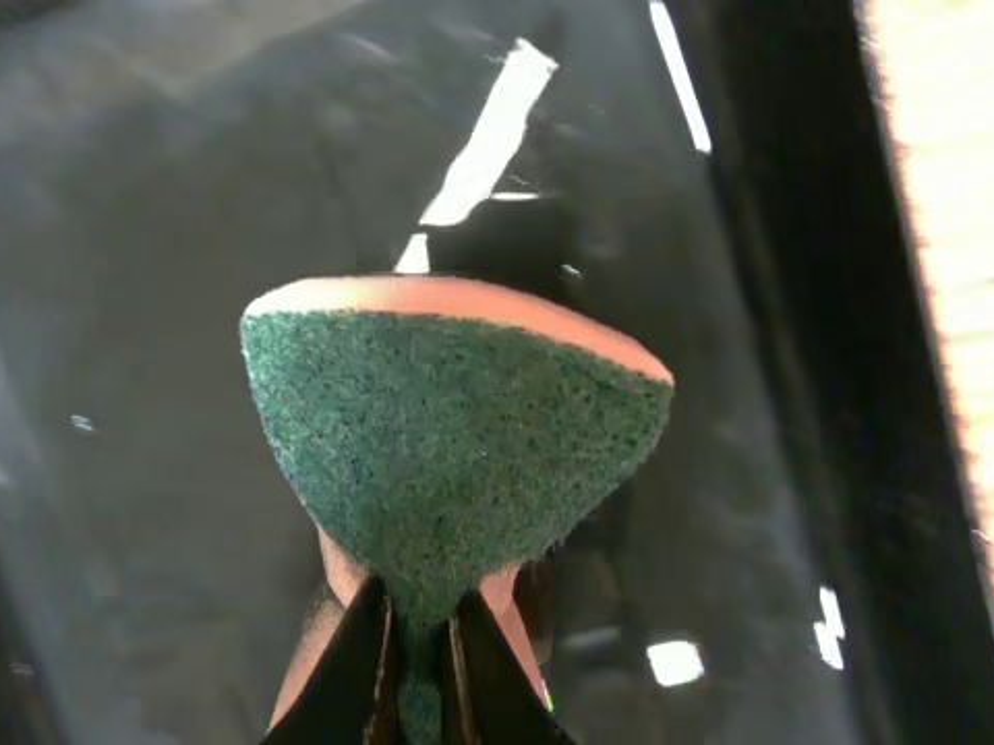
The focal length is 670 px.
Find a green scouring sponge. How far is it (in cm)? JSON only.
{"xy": [460, 406], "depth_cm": 8.3}
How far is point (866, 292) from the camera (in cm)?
9.4
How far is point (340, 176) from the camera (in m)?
0.128
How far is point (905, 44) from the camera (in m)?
0.116
